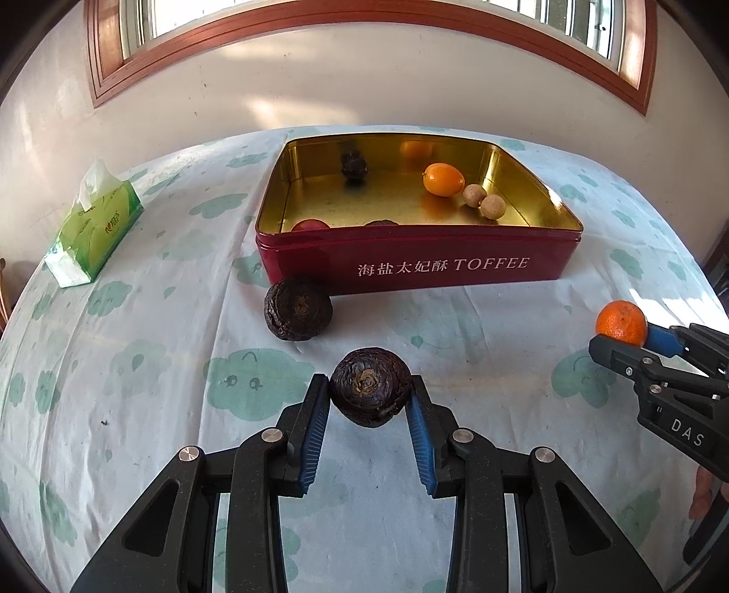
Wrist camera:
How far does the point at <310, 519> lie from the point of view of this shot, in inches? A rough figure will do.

about 4 inches

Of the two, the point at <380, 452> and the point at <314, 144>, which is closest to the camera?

the point at <380, 452>

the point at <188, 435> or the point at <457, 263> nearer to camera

the point at <188, 435>

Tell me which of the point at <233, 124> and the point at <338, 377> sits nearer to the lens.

the point at <338, 377>

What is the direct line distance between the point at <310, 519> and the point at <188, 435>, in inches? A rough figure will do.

about 3 inches

